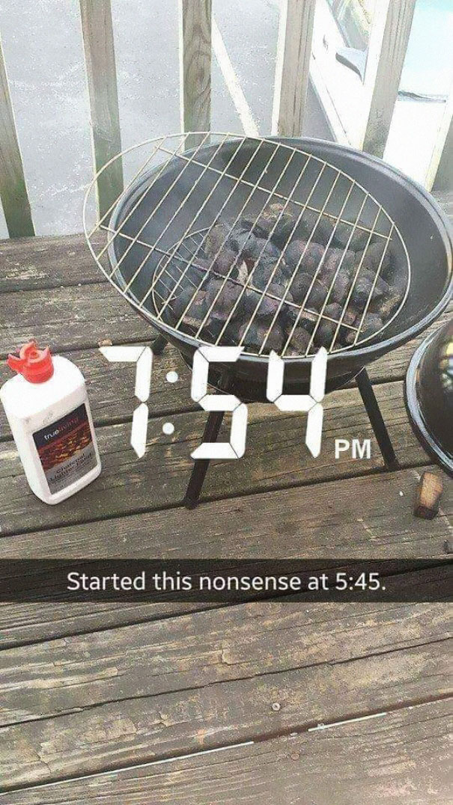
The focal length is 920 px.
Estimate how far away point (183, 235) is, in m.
1.027
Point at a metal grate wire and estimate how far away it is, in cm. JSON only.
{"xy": [195, 236], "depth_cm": 103.7}
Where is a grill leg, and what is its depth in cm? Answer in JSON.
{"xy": [377, 420], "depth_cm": 105.3}
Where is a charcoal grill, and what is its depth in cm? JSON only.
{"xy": [300, 212], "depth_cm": 105.3}
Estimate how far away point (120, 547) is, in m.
1.026
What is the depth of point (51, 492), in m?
1.038
